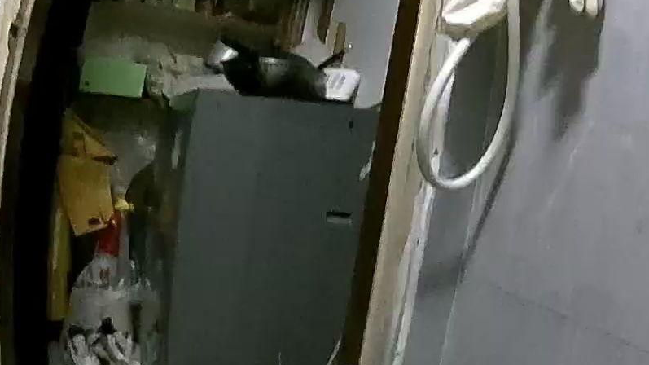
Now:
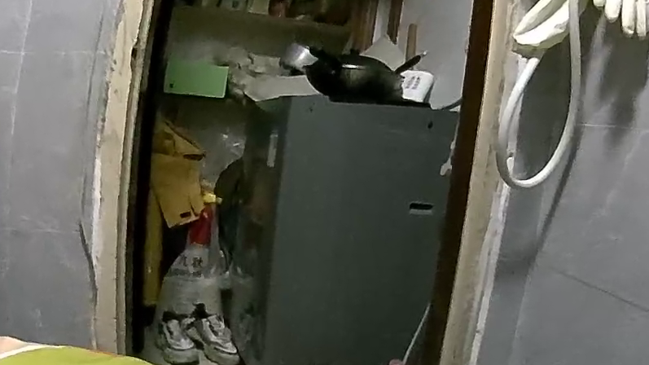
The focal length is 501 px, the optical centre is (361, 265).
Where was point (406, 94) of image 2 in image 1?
[329, 93]
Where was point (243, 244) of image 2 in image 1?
[151, 255]
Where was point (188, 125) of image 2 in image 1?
[104, 126]
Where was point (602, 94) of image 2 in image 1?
[544, 82]
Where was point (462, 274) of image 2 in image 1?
[378, 290]
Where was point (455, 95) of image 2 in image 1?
[379, 92]
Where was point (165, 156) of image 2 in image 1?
[75, 158]
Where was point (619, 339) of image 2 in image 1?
[561, 364]
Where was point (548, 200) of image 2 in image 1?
[479, 203]
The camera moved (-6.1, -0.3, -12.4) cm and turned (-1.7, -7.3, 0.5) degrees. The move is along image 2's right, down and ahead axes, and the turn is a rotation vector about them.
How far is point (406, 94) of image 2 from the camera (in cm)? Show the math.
In image 1: (329, 93)
Lens distortion: too large to triangulate
Depth by eye ≈ 152.8 cm
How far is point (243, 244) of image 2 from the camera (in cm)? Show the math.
In image 1: (151, 255)
Lens distortion: too large to triangulate
Depth by eye ≈ 154.4 cm
